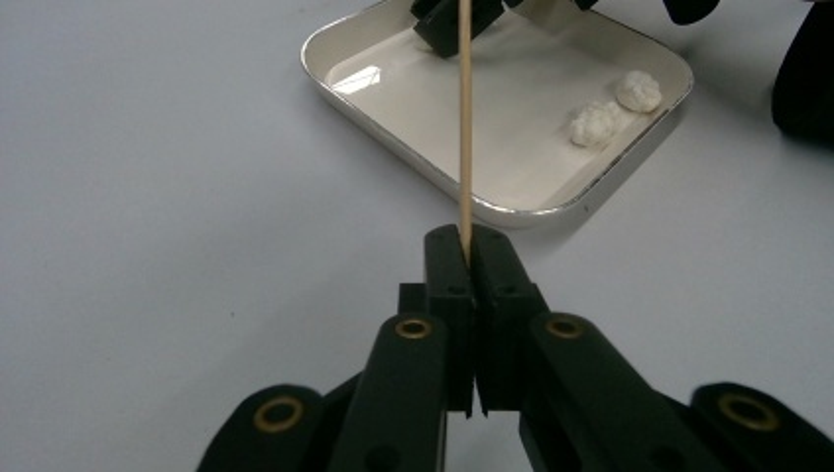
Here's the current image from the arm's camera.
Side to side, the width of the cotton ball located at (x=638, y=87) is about 2.1 cm.
